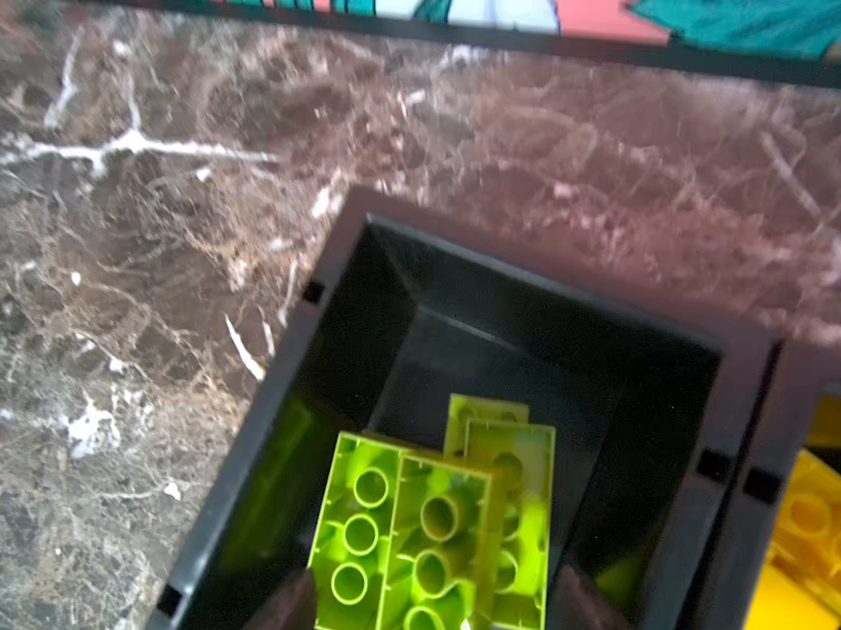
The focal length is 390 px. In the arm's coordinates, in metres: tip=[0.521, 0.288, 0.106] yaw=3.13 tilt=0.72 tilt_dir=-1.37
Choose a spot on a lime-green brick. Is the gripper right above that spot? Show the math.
Lime-green brick: at (514, 448)
Spot straight below the gripper: (446, 563)
Error right in the picture ≈ 0.023 m
Error up in the picture ≈ 0.031 m
Picture right, in the arm's axes = (cos(yaw), sin(yaw)) = (cos(3.13), sin(3.13)) = (-1.000, 0.012)
Picture up, in the arm's axes = (-sin(yaw), cos(yaw)) = (-0.012, -1.000)
Move = error right × picture right + error up × picture up = 0.023 × (-1.000, 0.012) + 0.031 × (-0.012, -1.000) = (-0.023, -0.031) m
Goal = tip + move = (0.521, 0.288) + (-0.023, -0.031) = (0.498, 0.257) m
Distance to move = √((-0.023)² + (-0.031)²) = 0.039 m
Lined up (within 0.02 m)? 0.039 ≥ 0.02, so no
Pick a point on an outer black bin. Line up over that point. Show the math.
Outer black bin: at (432, 312)
Spot straight below the gripper: (446, 563)
Error right in the picture ≈ -0.011 m
Error up in the picture ≈ 0.092 m
Picture right, in the arm's axes = (cos(yaw), sin(yaw)) = (cos(3.13), sin(3.13)) = (-1.000, 0.012)
Picture up, in the arm's axes = (-sin(yaw), cos(yaw)) = (-0.012, -1.000)
Move = error right × picture right + error up × picture up = -0.011 × (-1.000, 0.012) + 0.092 × (-0.012, -1.000) = (0.010, -0.092) m
Goal = tip + move = (0.521, 0.288) + (0.010, -0.092) = (0.531, 0.196) m
Distance to move = √(0.010² + (-0.092)²) = 0.093 m
Lined up to begin with (within 0.02 m)? 0.093 ≥ 0.02, so no
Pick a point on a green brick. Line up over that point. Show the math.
Green brick: at (435, 605)
Spot straight below the gripper: (446, 563)
Error right in the picture ≈ -0.004 m
Error up in the picture ≈ -0.012 m
Picture right, in the arm's axes = (cos(yaw), sin(yaw)) = (cos(3.13), sin(3.13)) = (-1.000, 0.012)
Picture up, in the arm's axes = (-sin(yaw), cos(yaw)) = (-0.012, -1.000)
Move = error right × picture right + error up × picture up = -0.004 × (-1.000, 0.012) + (-0.012) × (-0.012, -1.000) = (0.004, 0.012) m
Goal = tip + move = (0.521, 0.288) + (0.004, 0.012) = (0.525, 0.300) m
Distance to move = √(0.004² + 0.012²) = 0.013 m
Lined up to begin with (within 0.02 m)? 0.013 < 0.02, so yes
